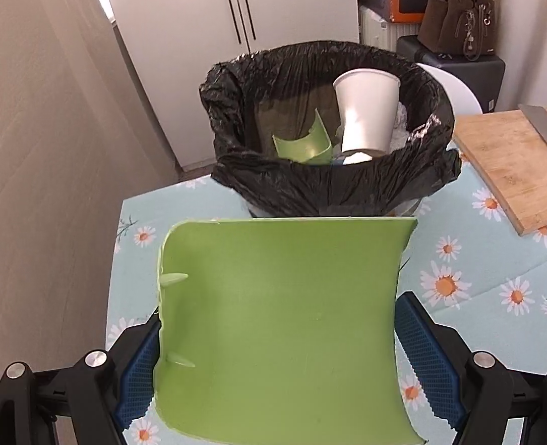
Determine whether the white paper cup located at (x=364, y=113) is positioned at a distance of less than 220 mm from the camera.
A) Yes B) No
B
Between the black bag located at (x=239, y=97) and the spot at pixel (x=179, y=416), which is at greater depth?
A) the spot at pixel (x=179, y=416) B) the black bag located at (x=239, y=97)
B
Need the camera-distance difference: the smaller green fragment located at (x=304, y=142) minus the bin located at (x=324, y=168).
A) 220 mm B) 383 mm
A
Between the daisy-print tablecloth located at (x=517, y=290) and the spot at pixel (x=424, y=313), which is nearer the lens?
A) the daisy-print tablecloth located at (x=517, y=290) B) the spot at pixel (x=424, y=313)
B
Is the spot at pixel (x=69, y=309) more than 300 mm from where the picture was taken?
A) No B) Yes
B
